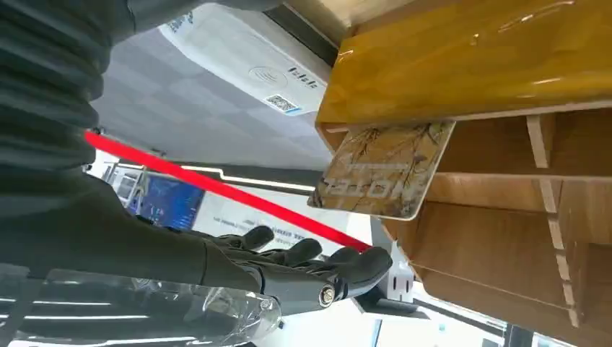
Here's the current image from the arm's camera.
(1) Compute the depth of the point at (525, 212) in camera coordinates. Measure in inches. Leave out the unit.
Solution: 8.1
(2) How far does the point at (426, 246) lie from the point of view of this shot, in inches? Leave out the unit.
Solution: 9.5
(3) Where along the depth axis is the card, counting from the camera, in inches? Leave out the unit. Not visible? Then just say absent.
Solution: 5.1
